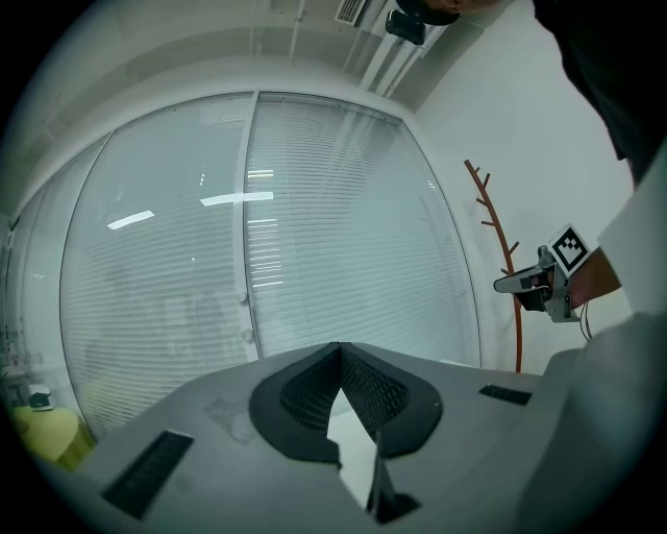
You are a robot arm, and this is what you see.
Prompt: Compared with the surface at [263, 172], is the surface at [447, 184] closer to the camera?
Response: No

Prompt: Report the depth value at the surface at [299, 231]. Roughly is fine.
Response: 0.48 m or so.

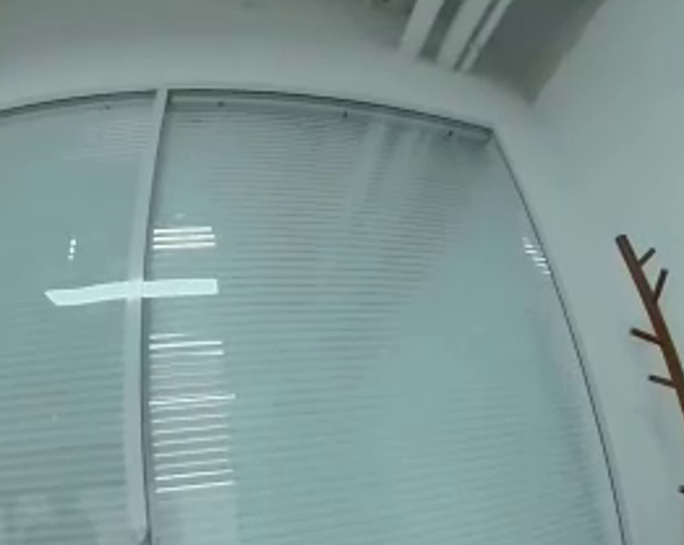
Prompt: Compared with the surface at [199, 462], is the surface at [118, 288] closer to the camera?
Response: No

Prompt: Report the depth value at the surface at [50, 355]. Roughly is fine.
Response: 0.64 m or so.

